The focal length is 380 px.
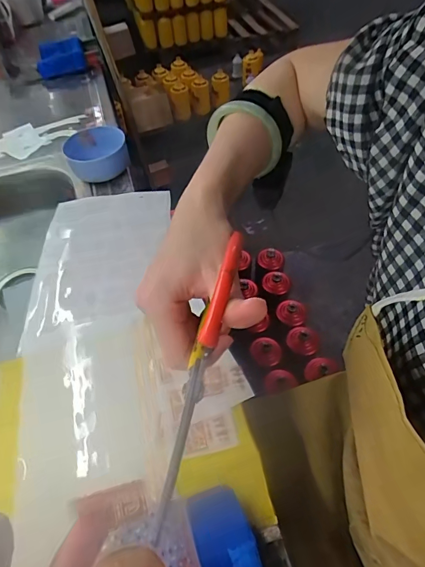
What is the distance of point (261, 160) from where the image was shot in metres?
0.365

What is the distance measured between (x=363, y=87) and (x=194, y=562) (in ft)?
1.023

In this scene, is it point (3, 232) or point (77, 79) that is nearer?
point (3, 232)

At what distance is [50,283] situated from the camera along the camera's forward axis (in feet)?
1.821

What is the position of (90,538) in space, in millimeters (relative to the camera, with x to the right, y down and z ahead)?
(-49, 103, 155)

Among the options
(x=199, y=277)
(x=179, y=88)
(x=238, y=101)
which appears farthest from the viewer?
(x=179, y=88)

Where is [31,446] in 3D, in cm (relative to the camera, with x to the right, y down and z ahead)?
(-19.1, 17.2, 40.5)

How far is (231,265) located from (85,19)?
1701 millimetres

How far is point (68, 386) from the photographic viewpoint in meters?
0.437

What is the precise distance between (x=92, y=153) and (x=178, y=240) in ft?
1.773

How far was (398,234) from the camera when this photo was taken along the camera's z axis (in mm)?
277

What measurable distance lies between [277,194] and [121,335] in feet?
0.825

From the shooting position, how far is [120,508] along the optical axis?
0.542 ft

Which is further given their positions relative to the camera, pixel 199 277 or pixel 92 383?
pixel 92 383

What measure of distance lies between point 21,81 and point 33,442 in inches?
38.64

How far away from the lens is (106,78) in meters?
1.070

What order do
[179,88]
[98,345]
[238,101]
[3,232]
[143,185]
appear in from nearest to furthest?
[238,101]
[98,345]
[3,232]
[143,185]
[179,88]

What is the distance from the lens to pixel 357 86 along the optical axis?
0.928 ft

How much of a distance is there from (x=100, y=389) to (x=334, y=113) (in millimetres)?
362

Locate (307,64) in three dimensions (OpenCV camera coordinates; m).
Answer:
(0.098, -0.226, 0.397)

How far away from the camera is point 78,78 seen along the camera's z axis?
39.16 inches

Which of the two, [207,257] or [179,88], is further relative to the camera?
[179,88]

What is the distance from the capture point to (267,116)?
352mm
